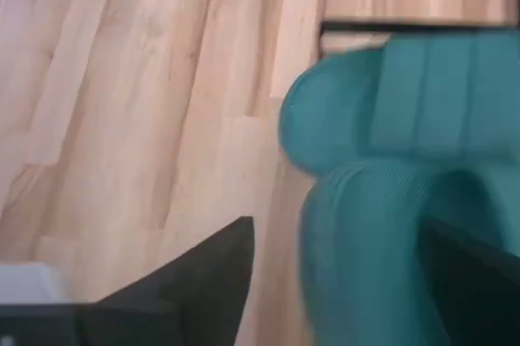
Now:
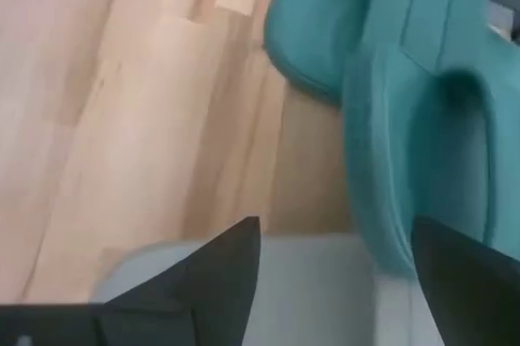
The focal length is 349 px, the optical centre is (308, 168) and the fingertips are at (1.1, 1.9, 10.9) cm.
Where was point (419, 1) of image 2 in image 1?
[434, 77]
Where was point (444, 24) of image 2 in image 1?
[467, 98]
